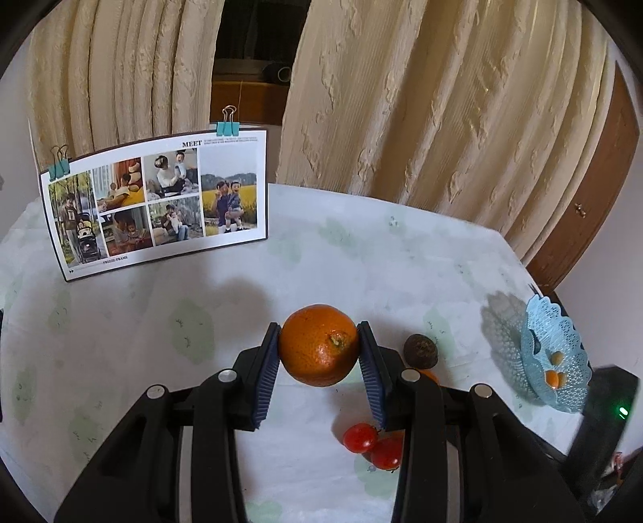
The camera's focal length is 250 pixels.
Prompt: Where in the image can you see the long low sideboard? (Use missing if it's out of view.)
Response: missing

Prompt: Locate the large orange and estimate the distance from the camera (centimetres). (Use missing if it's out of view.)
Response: (319,351), 9.4 cm

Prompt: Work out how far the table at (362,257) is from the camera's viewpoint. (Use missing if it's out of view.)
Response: 34.0 cm

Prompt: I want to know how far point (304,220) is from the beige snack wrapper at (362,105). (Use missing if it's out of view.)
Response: missing

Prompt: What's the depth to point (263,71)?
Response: 49.6 cm

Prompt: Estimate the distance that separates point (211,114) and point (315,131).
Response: 27.7 cm

